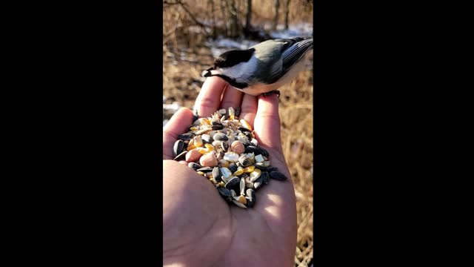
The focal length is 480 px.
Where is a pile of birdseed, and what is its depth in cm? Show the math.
Pixel: (227, 156)
Opposite edges: (192, 124), (262, 186)
Apparent size = sqrt((262 - 192)^2 + (186 - 124)^2) = 94 px
Real size ≈ 6.3 cm
Distance from the camera = focal length * real size / apparent size = 480 * 6.3 / 94 = 32.2 cm
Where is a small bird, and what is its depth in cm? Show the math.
Pixel: (262, 65)
Opposite edges: (203, 76), (311, 49)
Apparent size = sqrt((311 - 203)^2 + (76 - 49)^2) = 111 px
Real size ≈ 8.9 cm
Distance from the camera = focal length * real size / apparent size = 480 * 8.9 / 111 = 38.5 cm
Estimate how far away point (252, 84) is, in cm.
38.0
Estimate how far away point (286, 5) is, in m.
0.398
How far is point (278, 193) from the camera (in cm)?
31.3
